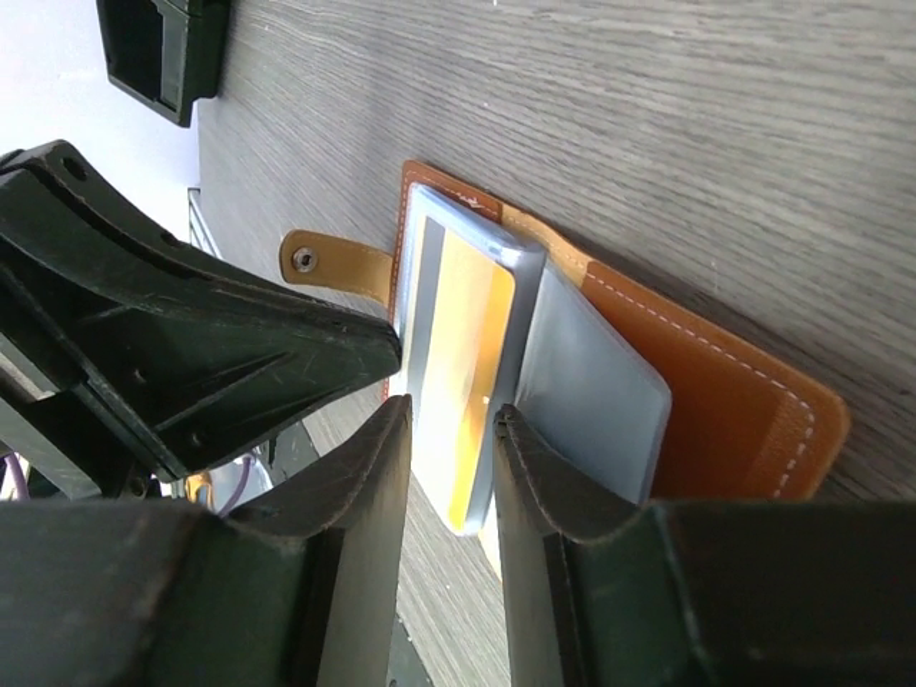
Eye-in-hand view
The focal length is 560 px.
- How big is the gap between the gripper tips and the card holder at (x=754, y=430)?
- 3.0 in
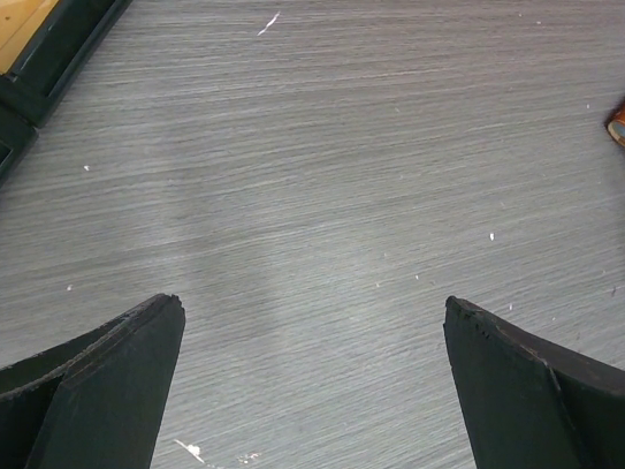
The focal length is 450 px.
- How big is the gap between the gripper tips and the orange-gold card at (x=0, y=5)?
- 10.4 in
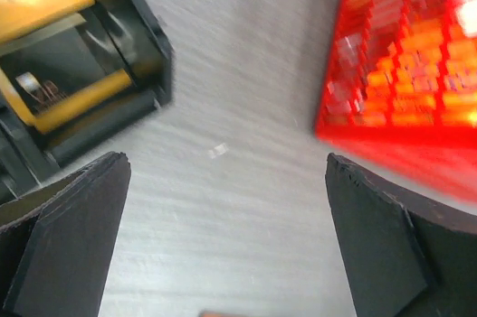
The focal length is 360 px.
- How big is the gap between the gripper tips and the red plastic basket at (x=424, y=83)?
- 9.7 in
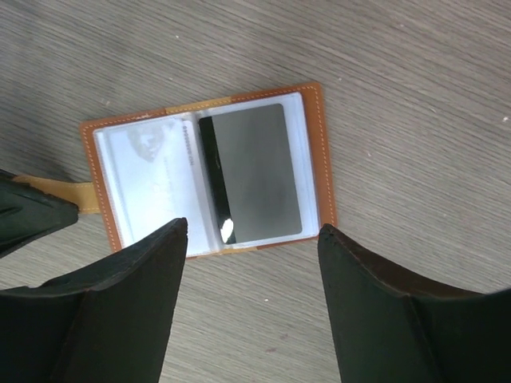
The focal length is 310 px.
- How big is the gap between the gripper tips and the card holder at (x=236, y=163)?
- 2.6 in
